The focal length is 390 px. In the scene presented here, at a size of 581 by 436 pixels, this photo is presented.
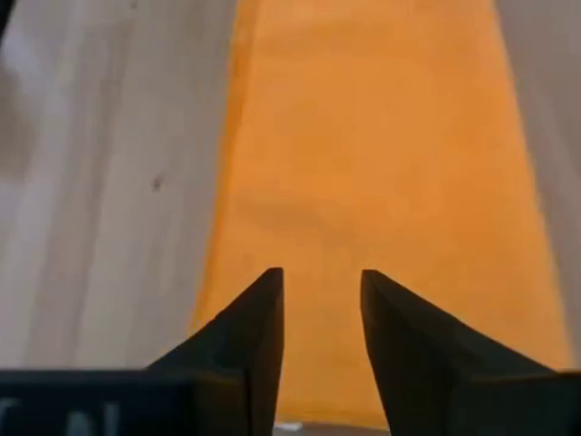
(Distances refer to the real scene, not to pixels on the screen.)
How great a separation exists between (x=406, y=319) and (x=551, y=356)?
0.384 feet

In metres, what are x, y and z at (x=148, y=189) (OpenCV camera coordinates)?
(-0.074, -0.015, 0.201)

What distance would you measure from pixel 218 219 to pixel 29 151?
0.408 ft

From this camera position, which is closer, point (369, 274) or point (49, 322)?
point (369, 274)

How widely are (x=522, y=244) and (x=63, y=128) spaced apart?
0.813 ft

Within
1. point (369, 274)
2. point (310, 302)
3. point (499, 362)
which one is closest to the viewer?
point (499, 362)

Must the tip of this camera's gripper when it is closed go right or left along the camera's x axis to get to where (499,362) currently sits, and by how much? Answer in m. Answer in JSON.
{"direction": "right", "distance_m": 0.019}

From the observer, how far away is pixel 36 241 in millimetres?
197

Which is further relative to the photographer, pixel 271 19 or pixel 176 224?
pixel 271 19

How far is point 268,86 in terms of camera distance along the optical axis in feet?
0.717

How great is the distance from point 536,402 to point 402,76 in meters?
0.198

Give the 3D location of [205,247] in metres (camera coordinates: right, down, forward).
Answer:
(-0.040, 0.014, 0.185)

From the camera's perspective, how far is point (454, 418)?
0.181 ft

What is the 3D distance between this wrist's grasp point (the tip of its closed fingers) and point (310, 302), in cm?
6.2

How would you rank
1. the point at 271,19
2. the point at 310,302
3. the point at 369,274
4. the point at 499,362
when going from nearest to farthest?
the point at 499,362 < the point at 369,274 < the point at 310,302 < the point at 271,19

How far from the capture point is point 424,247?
0.171 m

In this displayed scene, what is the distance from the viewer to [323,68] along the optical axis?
0.219 metres

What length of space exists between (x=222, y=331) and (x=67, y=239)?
165 mm

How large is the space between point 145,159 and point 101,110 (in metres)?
0.049

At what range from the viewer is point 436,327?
0.067m

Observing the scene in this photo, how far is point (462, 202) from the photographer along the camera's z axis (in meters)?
0.177

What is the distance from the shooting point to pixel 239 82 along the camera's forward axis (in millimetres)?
222

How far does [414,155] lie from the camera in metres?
0.190

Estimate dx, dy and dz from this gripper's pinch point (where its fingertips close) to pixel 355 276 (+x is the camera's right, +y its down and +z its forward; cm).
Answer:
(1.7, 0.7, 6.1)

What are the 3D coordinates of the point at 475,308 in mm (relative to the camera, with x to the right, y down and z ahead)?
(76, 37, 159)

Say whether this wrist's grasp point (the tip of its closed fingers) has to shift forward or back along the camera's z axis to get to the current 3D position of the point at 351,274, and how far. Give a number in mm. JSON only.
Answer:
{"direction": "forward", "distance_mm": 62}

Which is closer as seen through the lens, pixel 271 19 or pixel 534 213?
pixel 534 213
